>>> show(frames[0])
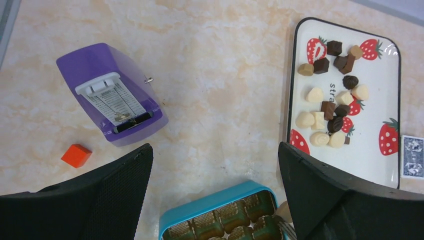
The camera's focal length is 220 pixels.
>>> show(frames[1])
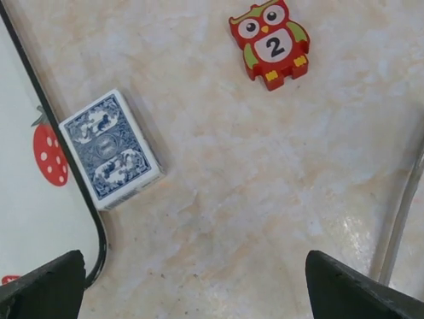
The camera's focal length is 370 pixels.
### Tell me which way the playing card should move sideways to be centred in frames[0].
left

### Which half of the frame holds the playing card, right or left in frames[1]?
left

